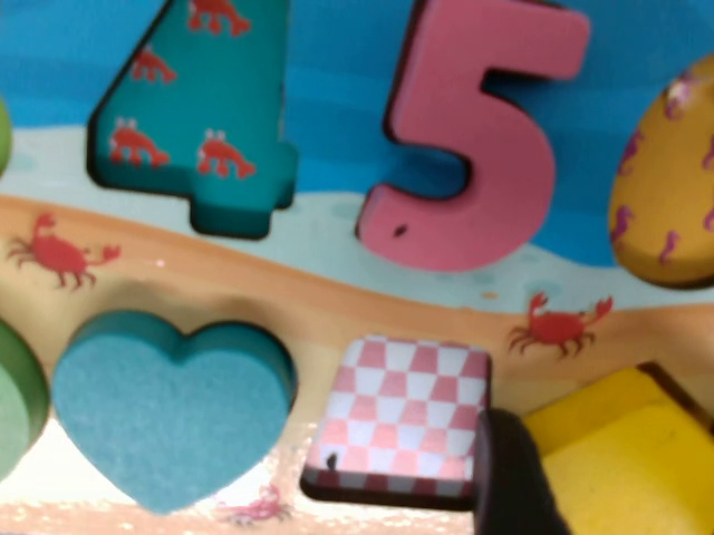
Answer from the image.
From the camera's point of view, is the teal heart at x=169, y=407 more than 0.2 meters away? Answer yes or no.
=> no
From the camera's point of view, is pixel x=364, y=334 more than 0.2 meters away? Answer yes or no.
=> no
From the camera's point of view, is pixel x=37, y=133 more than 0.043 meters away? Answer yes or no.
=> yes
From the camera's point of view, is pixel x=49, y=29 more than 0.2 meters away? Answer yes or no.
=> no
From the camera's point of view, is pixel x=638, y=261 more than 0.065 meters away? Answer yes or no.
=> yes
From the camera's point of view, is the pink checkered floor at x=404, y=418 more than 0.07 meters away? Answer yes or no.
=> yes
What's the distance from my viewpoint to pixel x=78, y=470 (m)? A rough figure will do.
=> roughly 0.12 meters
